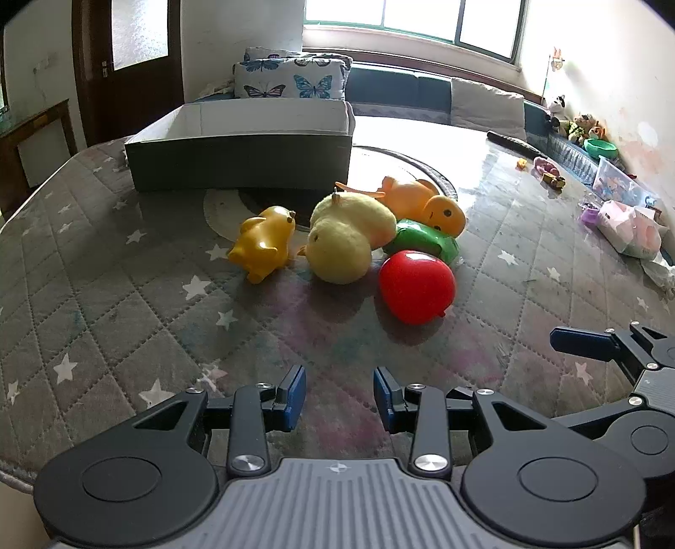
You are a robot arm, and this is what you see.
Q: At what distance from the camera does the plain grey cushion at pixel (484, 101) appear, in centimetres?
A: 164.6 cm or so.
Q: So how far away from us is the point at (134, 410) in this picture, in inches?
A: It's roughly 6.1 in from the lens.
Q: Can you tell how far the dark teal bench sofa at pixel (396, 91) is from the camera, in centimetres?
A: Approximately 166.9 cm.
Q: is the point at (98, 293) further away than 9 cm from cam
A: Yes.
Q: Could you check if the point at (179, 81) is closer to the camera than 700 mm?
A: No.
